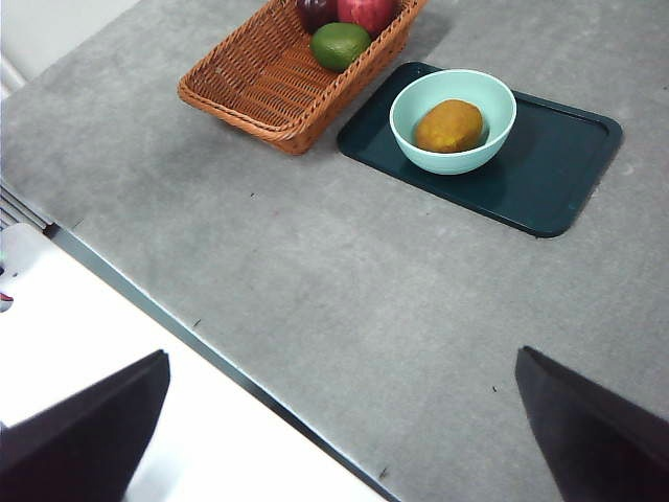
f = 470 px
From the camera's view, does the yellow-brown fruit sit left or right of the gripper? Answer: Right.
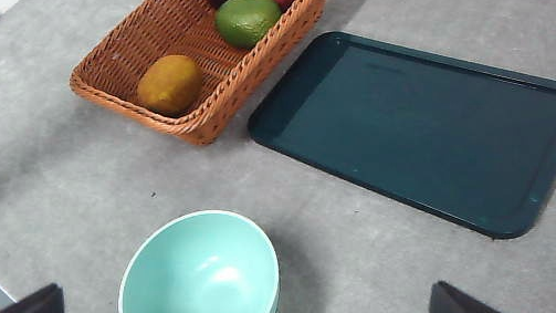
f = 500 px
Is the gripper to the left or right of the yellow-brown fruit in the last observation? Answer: Right.
